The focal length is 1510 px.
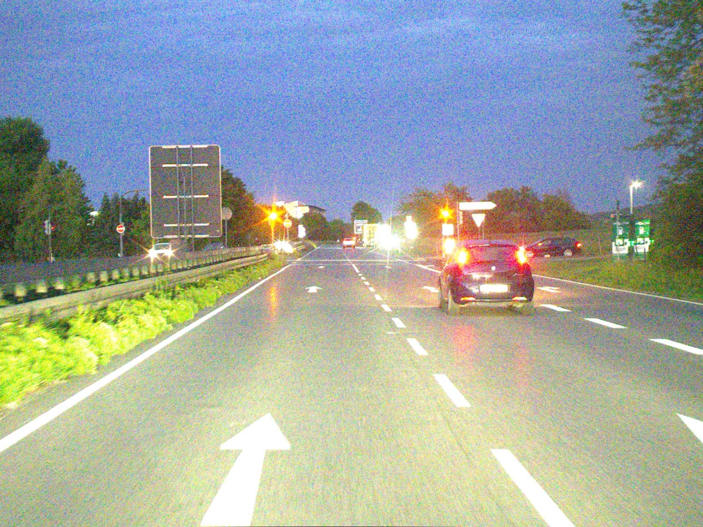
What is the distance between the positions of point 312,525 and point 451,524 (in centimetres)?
75

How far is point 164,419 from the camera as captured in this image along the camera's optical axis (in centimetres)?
1285

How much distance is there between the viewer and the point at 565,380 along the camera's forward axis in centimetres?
1650

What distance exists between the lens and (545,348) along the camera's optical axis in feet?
68.8

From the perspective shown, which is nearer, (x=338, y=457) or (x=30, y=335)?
(x=338, y=457)

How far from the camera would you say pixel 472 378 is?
1668 centimetres

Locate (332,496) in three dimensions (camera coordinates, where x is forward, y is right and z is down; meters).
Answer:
(8.98, -0.11, 1.38)

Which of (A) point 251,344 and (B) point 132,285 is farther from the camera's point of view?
(B) point 132,285

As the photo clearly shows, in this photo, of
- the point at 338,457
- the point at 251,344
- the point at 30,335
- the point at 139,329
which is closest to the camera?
the point at 338,457

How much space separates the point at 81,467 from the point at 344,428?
8.98ft

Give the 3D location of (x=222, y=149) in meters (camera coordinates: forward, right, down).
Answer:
(53.83, -4.60, -4.04)

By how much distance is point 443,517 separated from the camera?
842 centimetres

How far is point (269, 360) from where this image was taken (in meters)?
18.9

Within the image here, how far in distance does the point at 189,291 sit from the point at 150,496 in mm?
21237

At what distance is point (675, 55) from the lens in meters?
45.3

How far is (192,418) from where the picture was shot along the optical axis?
12.8 metres

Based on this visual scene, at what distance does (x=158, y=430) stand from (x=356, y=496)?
340 centimetres

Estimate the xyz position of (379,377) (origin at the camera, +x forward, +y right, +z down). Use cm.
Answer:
(1673, 31, 126)

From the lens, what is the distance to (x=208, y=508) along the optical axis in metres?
8.59

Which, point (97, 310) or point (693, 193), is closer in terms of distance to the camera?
point (97, 310)

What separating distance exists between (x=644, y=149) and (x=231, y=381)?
33339 millimetres

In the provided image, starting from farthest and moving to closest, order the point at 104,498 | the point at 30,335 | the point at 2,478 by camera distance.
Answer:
the point at 30,335 → the point at 2,478 → the point at 104,498

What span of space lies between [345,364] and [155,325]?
4.30 m
